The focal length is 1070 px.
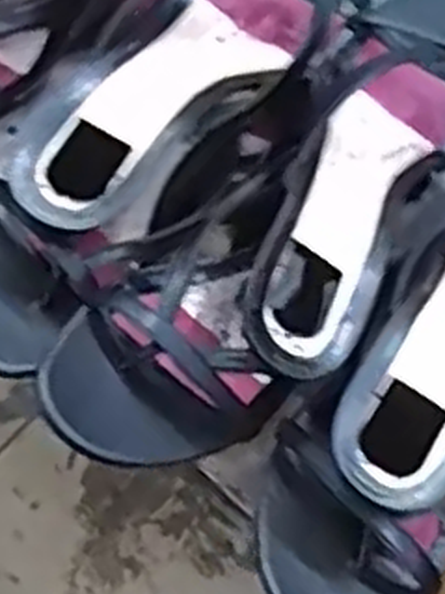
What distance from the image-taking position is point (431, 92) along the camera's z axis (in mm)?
550

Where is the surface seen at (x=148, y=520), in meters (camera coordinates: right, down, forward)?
(-0.089, 0.269, 1.318)

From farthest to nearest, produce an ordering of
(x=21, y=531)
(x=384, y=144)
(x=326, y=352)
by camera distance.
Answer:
(x=21, y=531), (x=384, y=144), (x=326, y=352)

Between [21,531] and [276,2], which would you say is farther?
[21,531]

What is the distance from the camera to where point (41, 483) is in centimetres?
134.1

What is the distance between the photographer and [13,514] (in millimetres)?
1330

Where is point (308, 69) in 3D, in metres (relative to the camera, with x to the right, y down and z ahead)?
(0.042, -0.113, 0.524)

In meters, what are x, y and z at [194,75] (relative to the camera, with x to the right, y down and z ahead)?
(-0.014, -0.110, 0.527)

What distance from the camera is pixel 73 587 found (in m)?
1.300

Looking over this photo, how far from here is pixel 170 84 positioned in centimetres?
51.7

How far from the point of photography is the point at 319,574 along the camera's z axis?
1.501ft

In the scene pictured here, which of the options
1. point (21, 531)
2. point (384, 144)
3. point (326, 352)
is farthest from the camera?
point (21, 531)

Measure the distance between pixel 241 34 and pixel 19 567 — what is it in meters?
0.922

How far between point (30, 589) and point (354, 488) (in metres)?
0.942

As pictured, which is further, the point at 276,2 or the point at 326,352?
the point at 276,2

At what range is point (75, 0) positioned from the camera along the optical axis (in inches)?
22.10

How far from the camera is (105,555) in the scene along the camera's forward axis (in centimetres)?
131.0

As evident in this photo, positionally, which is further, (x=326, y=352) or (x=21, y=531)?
(x=21, y=531)

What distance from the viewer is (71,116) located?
49.5cm

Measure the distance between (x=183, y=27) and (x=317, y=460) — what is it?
23.2cm

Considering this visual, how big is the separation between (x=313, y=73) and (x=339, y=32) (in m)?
0.024

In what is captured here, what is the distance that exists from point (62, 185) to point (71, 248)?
30 millimetres

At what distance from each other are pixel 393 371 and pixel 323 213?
7.8 cm
